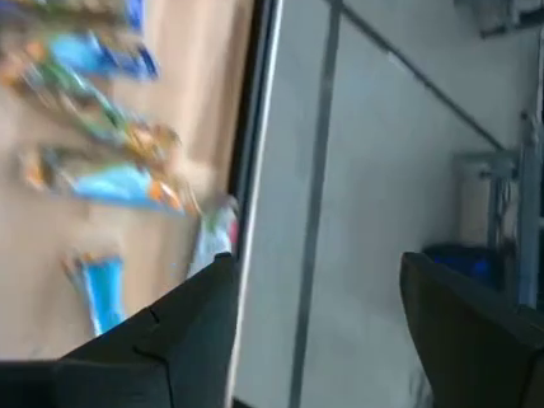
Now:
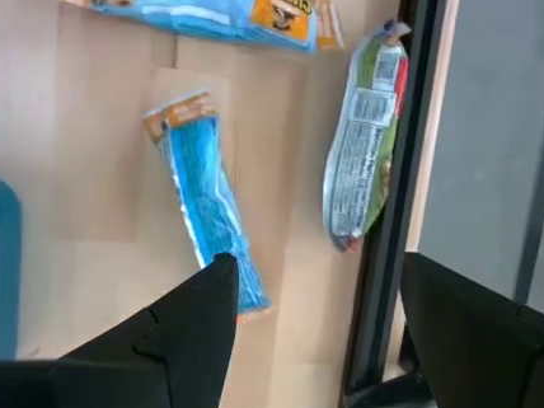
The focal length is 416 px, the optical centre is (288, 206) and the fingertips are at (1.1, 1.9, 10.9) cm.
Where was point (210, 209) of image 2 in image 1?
[114, 319]
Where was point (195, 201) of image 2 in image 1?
[104, 313]
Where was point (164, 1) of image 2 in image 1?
[92, 184]
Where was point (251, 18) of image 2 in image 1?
[146, 194]
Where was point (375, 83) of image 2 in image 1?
[218, 233]
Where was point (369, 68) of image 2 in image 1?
[213, 223]
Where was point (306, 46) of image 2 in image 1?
[179, 213]
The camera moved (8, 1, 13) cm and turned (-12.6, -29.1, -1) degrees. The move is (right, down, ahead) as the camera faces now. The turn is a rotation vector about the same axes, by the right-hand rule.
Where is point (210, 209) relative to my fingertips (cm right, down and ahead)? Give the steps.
Same point in image 1: (114, 319)
Lens distortion: small
Without the rotation = (114, 319) rotated by (12.6, 29.1, 1) degrees = (336, 218)
Parallax in x = 336 - 210 = 126 px
Pixels from centre = 336 - 288 = 48 px
Depth = (focal length · move right - pixels from centre · move ahead) / parallax = (416 · 8 - 48 · 13) / 126 = (3328 - 624) / 126 = 2704 / 126 = 21.5 cm
Right of the camera = (x - centre x) · depth / focal length = (210 - 288) · 21.5 / 416 = -4.0 cm
Down from the camera = (y - centre y) · depth / focal length = (209 - 206) · 21.5 / 416 = 0.2 cm
From the fingertips = (right, down, depth) - fingertips = (-4.0, 0.2, 21.5) - (1.1, 1.9, 10.9) = (-5.1, -1.7, 10.6) cm
Between the fingers? no
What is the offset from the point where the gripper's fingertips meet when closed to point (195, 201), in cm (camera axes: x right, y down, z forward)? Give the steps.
Same point in image 1: (104, 313)
Lens distortion: small
Without the rotation = (104, 313) rotated by (12.6, 29.1, 1) degrees = (328, 212)
Parallax in x = 328 - 195 = 133 px
Pixels from centre = 328 - 288 = 40 px
Depth = (focal length · move right - pixels from centre · move ahead) / parallax = (416 · 8 - 40 · 13) / 133 = (3328 - 520) / 133 = 2808 / 133 = 21.1 cm
Right of the camera = (x - centre x) · depth / focal length = (195 - 288) · 21.1 / 416 = -4.7 cm
Down from the camera = (y - centre y) · depth / focal length = (201 - 206) · 21.1 / 416 = -0.3 cm
From the fingertips = (right, down, depth) - fingertips = (-4.7, -0.3, 21.1) - (1.1, 1.9, 10.9) = (-5.8, -2.2, 10.2) cm
Between the fingers? no
